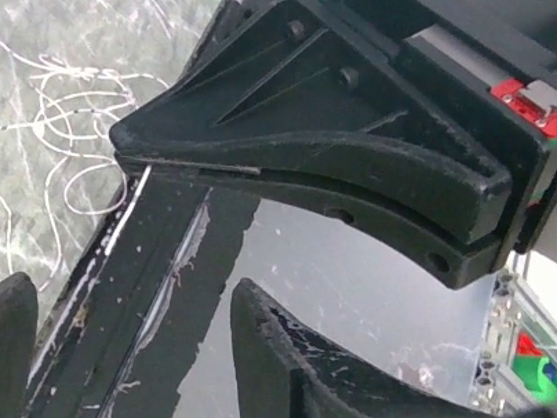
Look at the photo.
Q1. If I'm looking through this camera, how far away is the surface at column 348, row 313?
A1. 598mm from the camera.

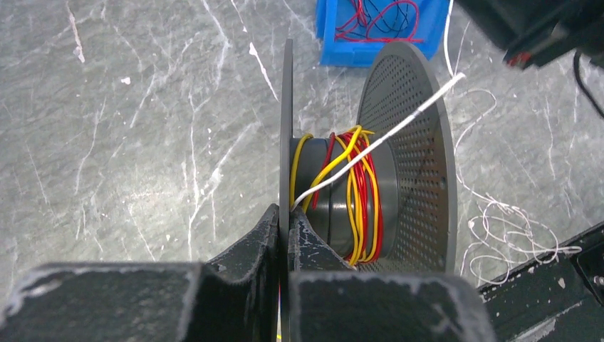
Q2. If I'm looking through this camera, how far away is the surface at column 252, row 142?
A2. 410mm from the camera.

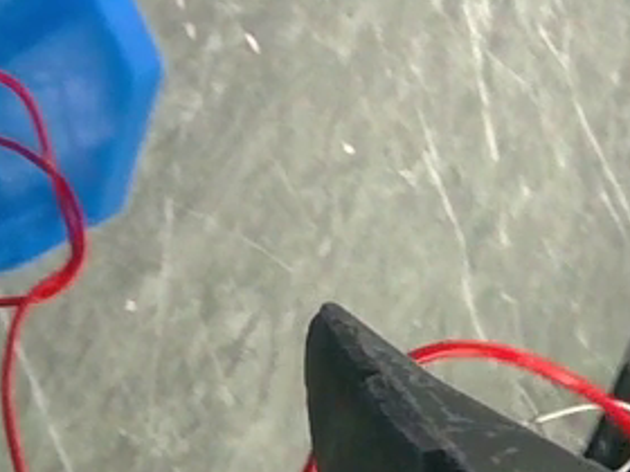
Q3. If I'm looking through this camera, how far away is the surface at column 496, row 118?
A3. 518mm from the camera.

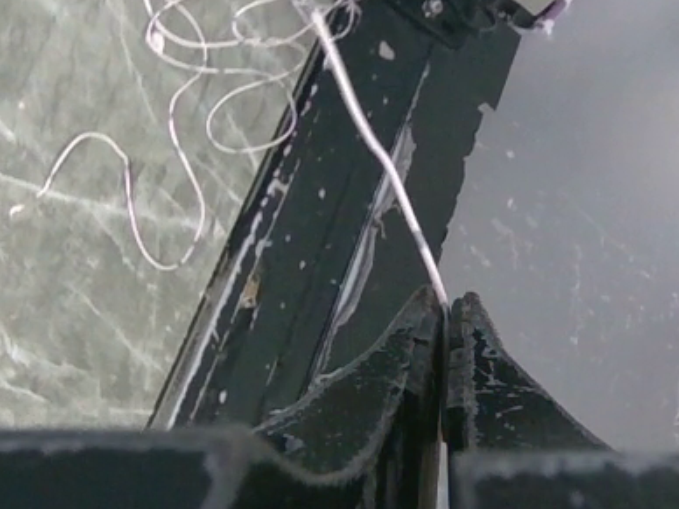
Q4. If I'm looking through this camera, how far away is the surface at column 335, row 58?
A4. 431mm from the camera.

